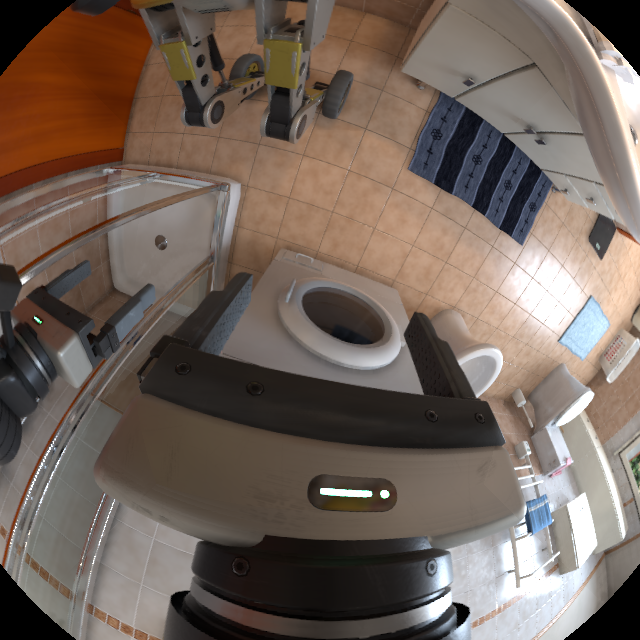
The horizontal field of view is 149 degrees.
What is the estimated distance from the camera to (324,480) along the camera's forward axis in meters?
0.041

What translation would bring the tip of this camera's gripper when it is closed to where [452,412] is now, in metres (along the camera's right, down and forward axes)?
(0.033, 0.038, -0.088)

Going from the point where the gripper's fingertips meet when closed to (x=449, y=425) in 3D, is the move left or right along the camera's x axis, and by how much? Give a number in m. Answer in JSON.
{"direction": "right", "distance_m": 0.030}

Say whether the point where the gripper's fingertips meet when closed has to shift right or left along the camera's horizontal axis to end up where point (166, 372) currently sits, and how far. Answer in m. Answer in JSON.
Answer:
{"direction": "left", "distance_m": 0.049}

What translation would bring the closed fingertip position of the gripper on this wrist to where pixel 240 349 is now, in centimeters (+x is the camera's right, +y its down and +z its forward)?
(-19.4, 7.8, 39.0)

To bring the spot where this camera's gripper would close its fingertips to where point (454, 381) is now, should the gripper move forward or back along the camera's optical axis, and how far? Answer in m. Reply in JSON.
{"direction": "back", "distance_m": 0.055}

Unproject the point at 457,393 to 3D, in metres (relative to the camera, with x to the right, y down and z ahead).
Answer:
(0.060, 0.032, 0.092)

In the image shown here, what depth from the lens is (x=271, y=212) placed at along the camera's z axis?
998 millimetres

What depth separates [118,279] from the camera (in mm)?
1139

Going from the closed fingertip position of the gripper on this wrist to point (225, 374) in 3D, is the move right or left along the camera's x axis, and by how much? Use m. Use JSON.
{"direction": "left", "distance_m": 0.033}

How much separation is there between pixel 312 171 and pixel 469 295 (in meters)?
1.012

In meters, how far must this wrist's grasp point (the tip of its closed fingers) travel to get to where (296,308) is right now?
0.533

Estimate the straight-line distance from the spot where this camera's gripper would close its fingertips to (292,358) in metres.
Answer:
0.444

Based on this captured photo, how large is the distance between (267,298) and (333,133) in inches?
28.41

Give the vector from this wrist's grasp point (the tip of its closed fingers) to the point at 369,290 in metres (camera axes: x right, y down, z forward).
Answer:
(0.206, -0.119, 0.878)

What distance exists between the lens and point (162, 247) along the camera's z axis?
3.495ft

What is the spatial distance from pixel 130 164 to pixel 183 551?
1718 millimetres

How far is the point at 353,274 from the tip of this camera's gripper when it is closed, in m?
0.988

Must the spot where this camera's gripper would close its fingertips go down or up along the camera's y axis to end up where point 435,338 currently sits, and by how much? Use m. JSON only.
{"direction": "down", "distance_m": 0.019}

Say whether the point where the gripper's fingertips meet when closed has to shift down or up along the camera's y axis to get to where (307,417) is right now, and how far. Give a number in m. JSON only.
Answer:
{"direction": "down", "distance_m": 0.033}
